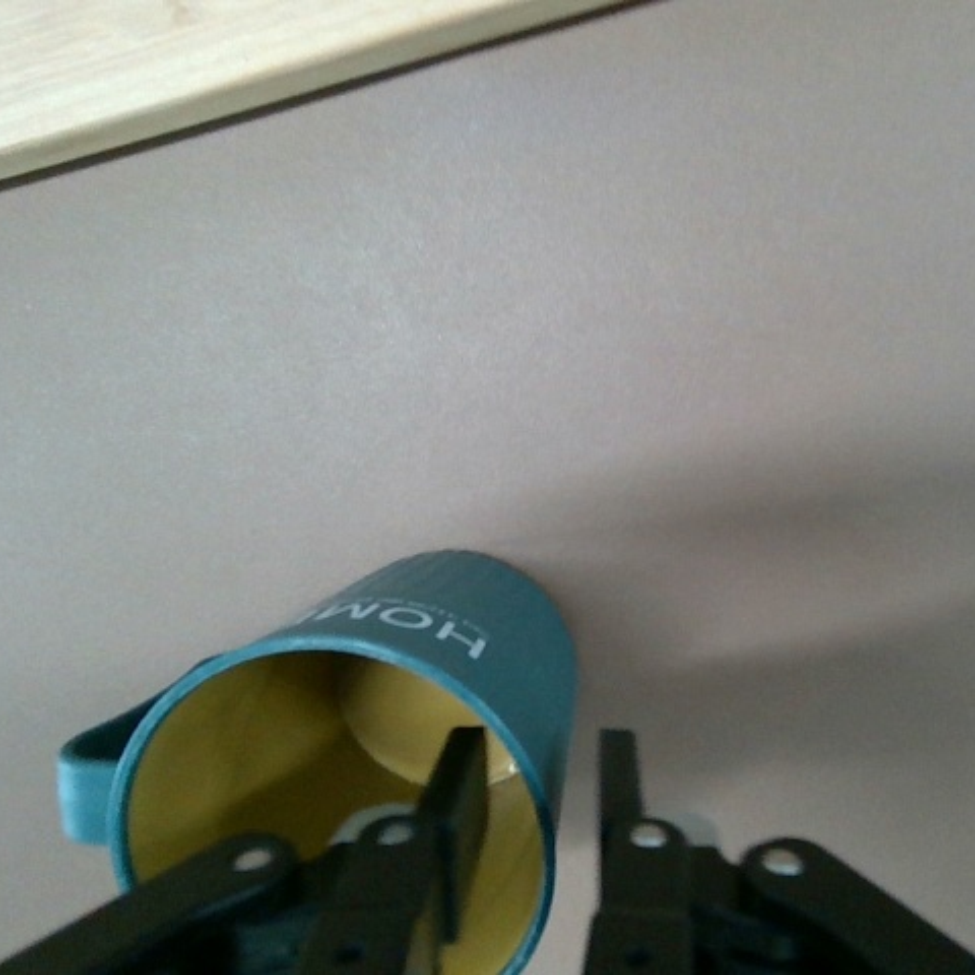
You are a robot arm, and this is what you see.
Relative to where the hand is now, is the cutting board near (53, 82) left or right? left
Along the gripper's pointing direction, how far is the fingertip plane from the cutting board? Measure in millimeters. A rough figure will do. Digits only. 65
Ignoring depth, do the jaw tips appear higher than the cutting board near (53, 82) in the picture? no
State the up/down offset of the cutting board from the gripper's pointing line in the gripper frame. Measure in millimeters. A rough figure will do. 163 up
